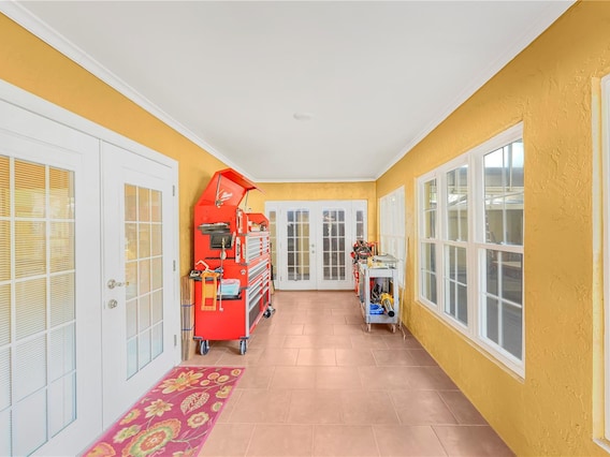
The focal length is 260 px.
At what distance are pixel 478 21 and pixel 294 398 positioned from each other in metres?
2.86

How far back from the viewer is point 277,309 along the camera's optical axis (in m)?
4.63

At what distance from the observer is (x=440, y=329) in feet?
8.29

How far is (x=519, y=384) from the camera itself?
1.53 metres

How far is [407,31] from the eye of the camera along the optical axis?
4.64ft

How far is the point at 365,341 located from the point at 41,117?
3471mm

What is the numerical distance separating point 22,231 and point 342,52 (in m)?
2.08

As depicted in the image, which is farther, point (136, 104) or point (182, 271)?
point (182, 271)

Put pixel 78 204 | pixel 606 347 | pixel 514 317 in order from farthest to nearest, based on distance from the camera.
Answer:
pixel 514 317 → pixel 78 204 → pixel 606 347

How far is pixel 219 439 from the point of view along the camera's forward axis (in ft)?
5.85

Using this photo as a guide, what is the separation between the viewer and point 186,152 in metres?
3.00

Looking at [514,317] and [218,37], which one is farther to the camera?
[514,317]

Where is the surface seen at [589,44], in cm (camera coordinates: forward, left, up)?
(109, -129, 83)

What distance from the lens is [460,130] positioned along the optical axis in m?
2.14

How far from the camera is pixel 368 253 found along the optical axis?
15.8 feet

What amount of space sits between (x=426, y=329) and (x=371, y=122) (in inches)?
94.5

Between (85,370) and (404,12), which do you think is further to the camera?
(85,370)

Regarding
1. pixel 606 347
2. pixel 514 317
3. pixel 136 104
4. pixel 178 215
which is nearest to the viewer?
pixel 606 347

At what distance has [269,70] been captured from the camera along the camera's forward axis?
5.91ft

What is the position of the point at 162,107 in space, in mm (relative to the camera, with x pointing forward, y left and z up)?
(2424, 1291, 1106)

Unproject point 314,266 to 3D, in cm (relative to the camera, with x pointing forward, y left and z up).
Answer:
(595, -24, -89)

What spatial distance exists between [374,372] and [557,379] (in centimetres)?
153

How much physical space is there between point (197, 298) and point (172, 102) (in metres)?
2.04
